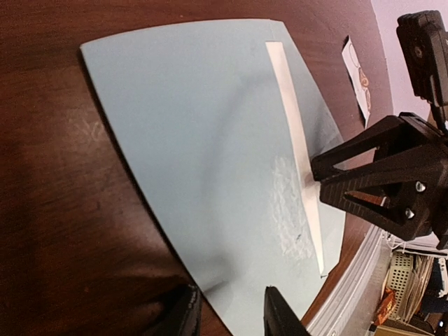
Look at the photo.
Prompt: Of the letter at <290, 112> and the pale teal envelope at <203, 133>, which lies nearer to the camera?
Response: the pale teal envelope

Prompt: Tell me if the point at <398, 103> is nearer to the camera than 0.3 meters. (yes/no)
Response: no

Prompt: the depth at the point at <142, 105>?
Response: around 0.076 meters

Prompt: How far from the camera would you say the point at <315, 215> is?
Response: around 0.170 meters

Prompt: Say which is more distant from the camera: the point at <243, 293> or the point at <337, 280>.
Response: the point at <337, 280>

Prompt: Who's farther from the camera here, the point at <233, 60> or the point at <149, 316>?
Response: the point at <233, 60>

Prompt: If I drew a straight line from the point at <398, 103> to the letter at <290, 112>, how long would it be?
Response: around 0.633 meters

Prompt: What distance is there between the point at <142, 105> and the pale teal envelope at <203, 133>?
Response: around 0.028 meters

